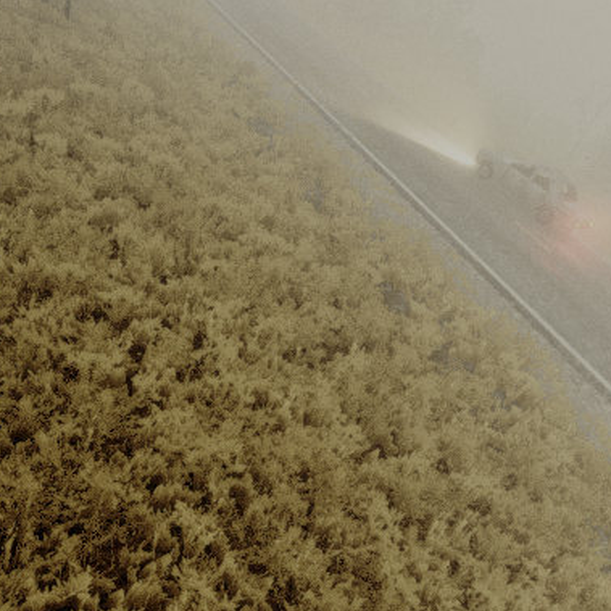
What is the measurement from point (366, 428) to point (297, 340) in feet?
5.18

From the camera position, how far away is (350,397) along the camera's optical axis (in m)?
6.57

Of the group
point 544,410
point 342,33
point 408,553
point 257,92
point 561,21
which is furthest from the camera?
point 561,21

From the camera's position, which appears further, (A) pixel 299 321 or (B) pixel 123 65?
(B) pixel 123 65

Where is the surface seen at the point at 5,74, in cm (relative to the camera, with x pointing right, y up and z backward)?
(-559, 433, -1007)

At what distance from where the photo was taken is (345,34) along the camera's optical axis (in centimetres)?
2979

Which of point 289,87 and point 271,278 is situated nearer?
point 271,278

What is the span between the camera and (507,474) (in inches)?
253

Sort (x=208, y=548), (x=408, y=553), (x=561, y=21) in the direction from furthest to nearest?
(x=561, y=21) → (x=408, y=553) → (x=208, y=548)

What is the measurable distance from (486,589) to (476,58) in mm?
34852

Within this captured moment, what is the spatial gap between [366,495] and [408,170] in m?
11.4

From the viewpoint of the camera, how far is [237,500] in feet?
17.3

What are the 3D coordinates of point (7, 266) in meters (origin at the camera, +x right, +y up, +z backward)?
(-3.52, 0.46, -6.38)

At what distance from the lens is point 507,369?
8.24m

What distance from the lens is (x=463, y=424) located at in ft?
23.1

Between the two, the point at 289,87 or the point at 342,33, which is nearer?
the point at 289,87

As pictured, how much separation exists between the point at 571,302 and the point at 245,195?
8.01 m

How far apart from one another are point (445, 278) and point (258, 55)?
13296mm

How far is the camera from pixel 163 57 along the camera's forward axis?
46.2 ft

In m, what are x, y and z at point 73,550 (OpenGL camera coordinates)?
(-1.80, -1.92, -4.15)

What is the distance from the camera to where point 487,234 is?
1333 centimetres

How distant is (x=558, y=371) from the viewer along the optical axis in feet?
30.5

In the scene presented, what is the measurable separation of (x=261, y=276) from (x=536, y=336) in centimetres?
593
